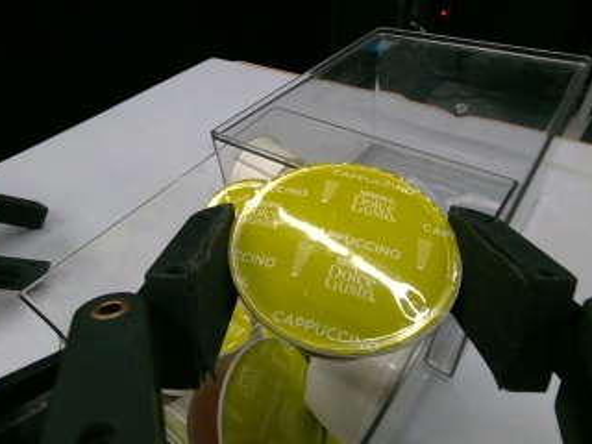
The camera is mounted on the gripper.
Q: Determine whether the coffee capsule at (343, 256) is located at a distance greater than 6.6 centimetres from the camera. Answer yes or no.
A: Yes.
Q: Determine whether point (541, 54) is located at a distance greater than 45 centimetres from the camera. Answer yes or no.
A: No.
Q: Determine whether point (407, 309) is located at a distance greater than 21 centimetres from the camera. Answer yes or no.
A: No.
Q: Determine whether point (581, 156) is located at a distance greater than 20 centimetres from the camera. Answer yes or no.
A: Yes.
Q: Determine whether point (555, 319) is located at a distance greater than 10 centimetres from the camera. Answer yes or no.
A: No.
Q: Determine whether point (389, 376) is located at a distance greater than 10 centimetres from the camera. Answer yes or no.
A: Yes.
